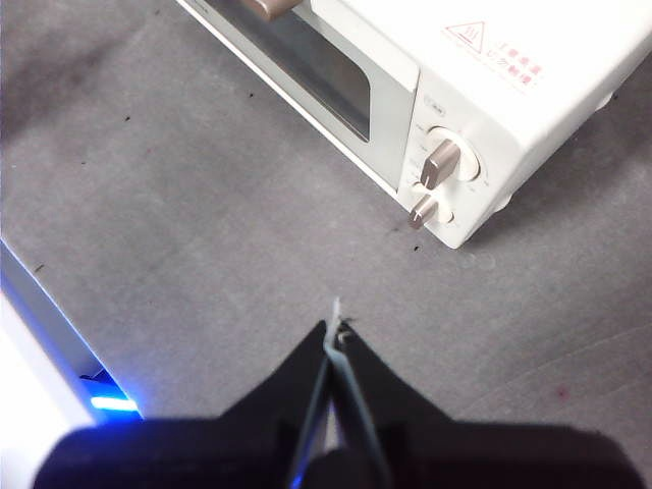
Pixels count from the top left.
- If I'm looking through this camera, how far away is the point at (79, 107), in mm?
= 444
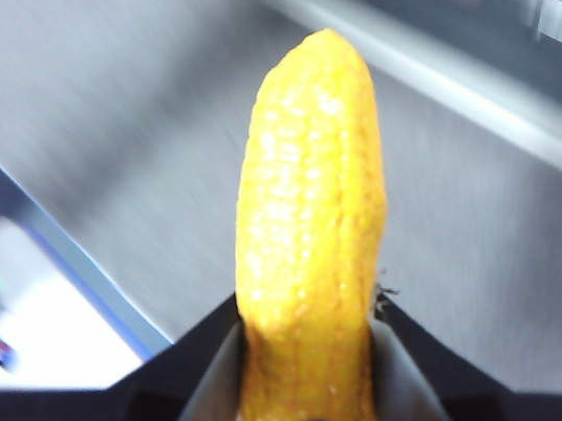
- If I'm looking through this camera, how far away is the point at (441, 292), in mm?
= 320
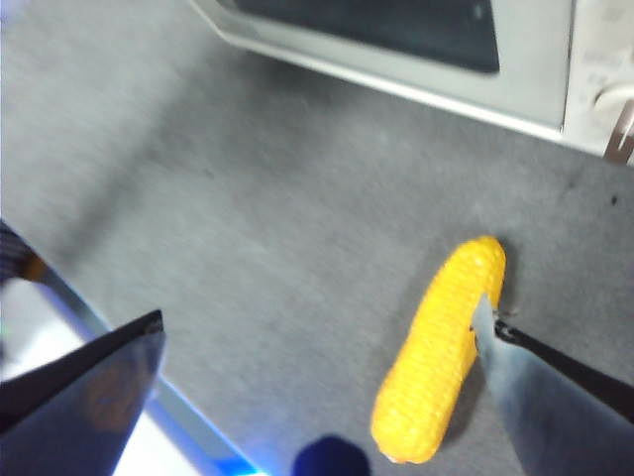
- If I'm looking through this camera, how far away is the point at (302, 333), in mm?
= 307
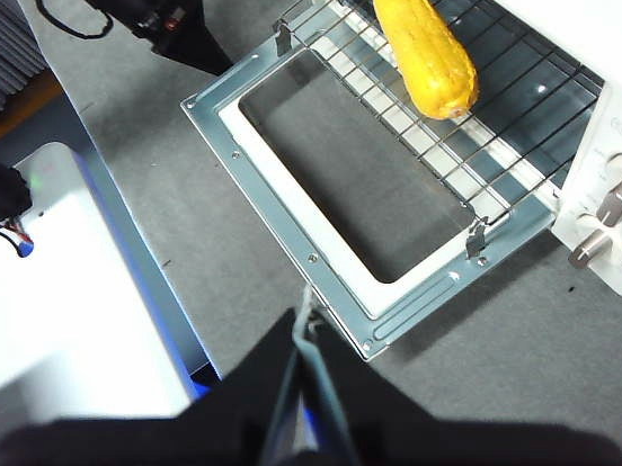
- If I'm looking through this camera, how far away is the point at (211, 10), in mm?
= 552
